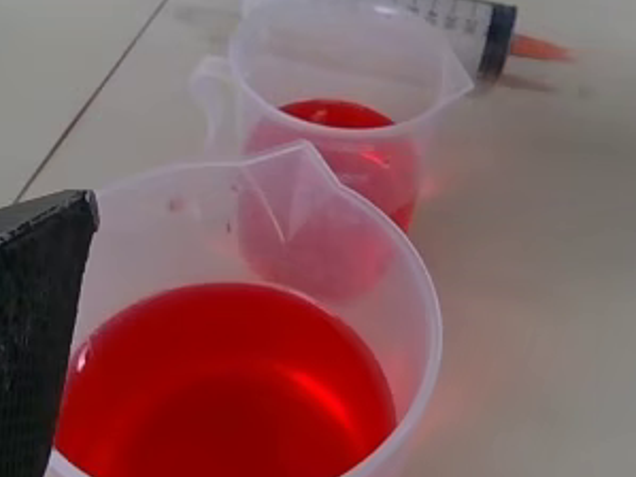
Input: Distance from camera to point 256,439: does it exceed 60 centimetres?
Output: No
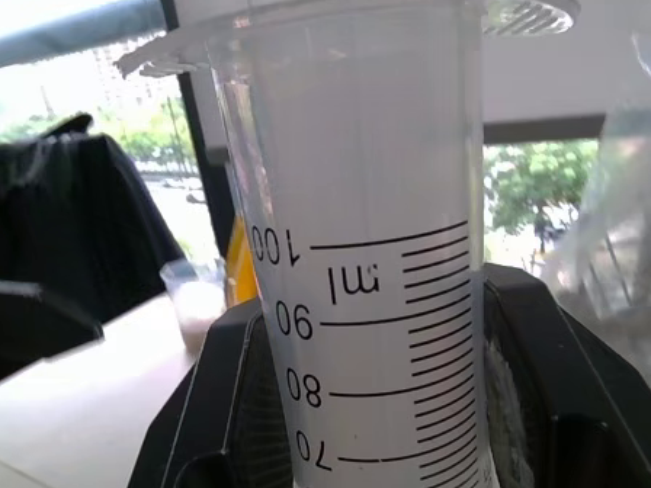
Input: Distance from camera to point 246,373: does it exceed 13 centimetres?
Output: No
